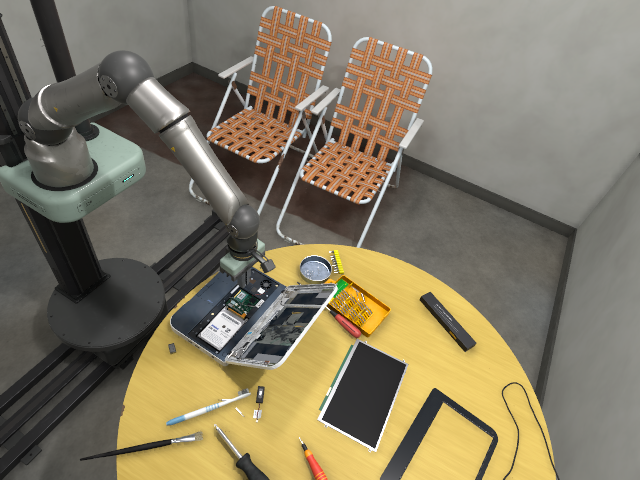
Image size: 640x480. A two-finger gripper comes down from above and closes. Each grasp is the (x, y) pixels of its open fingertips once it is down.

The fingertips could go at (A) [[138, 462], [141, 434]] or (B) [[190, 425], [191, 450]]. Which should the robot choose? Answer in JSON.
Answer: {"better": "A", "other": "slips"}

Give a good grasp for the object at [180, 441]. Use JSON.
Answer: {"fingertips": [[159, 431], [159, 457]]}

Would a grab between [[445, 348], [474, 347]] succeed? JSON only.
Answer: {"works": false, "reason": "off_balance"}

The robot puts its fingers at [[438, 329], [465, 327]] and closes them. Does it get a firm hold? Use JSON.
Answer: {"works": true}

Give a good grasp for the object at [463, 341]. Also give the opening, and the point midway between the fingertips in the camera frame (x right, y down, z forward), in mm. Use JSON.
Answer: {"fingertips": [[436, 328], [458, 318]], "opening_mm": 78, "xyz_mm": [350, 228, 1179]}

